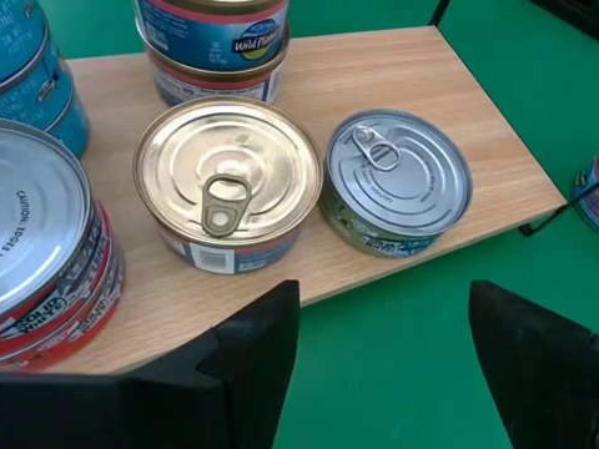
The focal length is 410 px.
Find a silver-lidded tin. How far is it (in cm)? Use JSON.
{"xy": [398, 181], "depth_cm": 22.6}
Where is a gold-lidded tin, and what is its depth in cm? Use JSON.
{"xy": [227, 181], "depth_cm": 19.0}
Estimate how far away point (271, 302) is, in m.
0.094
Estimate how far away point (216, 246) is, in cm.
17.5
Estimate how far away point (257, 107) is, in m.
0.208
